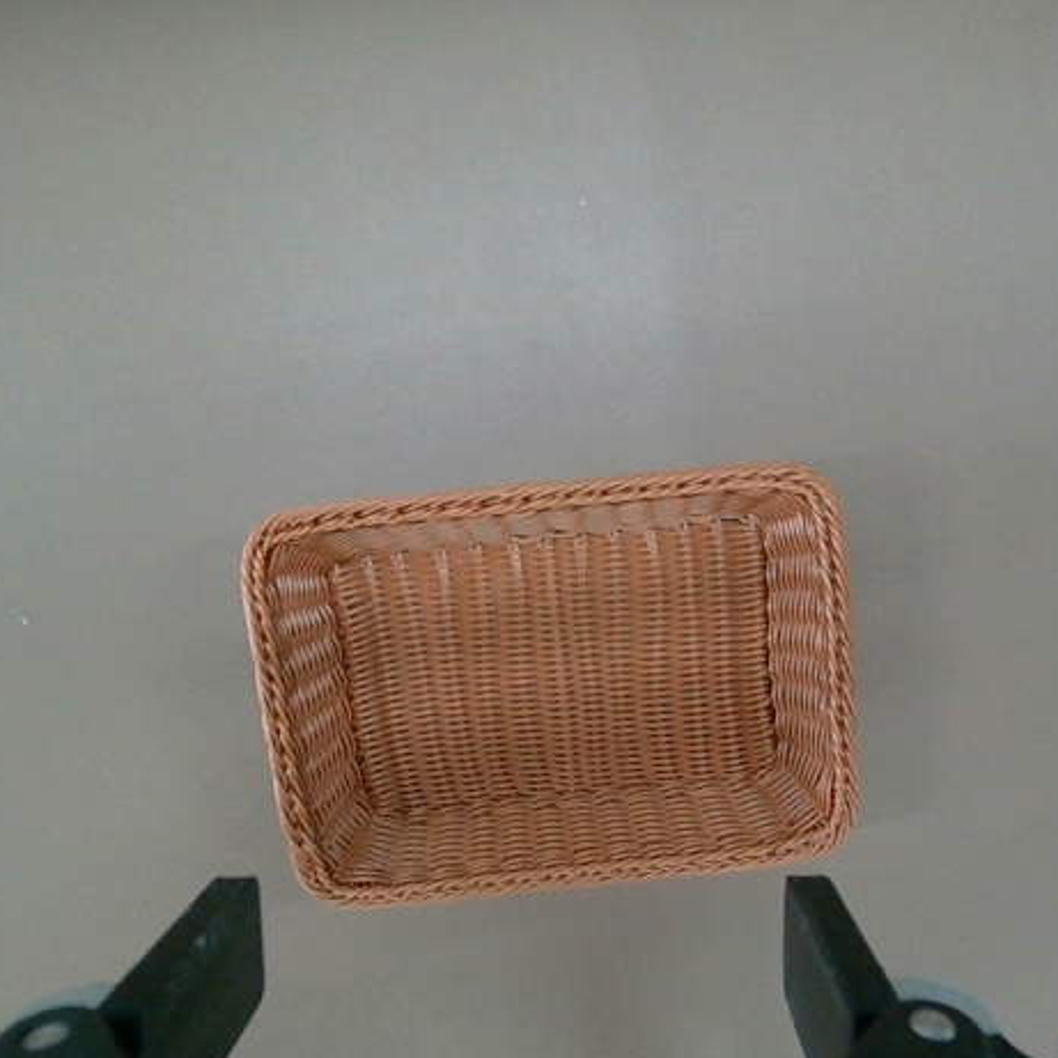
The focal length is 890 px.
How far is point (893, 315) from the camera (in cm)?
54.9
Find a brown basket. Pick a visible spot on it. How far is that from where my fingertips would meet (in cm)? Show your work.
Where the fingertips would meet: at (525, 897), depth ≈ 16.4 cm
Brown basket: at (577, 682), depth ≈ 57.7 cm
Ahead = object depth − fingertip depth = 57.7 − 16.4 = 41.3 cm
Right of the fingertips ≈ 0.8 cm
Down from the fingertips ≈ 1.7 cm
Total distance = √(ahead² + right² + down²) = √(41.3² + 0.8² + 1.7²) = 41.3 cm
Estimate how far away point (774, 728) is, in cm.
58.8
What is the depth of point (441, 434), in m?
0.550
